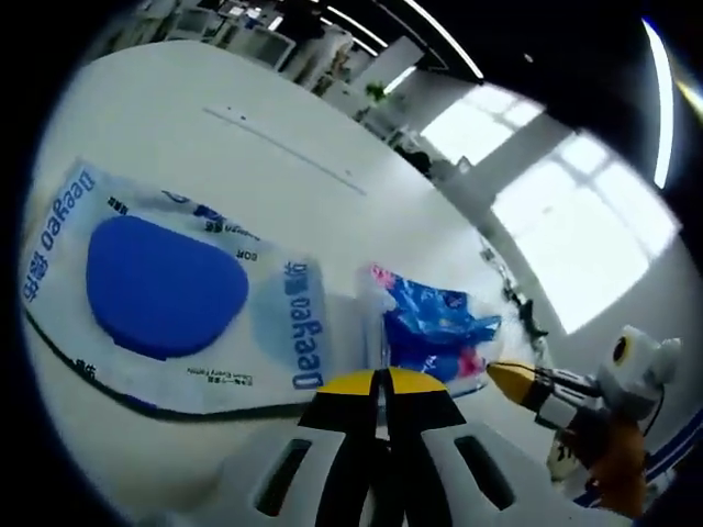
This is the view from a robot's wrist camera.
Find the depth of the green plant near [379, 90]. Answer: 2.62 m
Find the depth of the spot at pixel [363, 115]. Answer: 2.55 m
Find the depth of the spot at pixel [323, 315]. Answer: 0.13 m
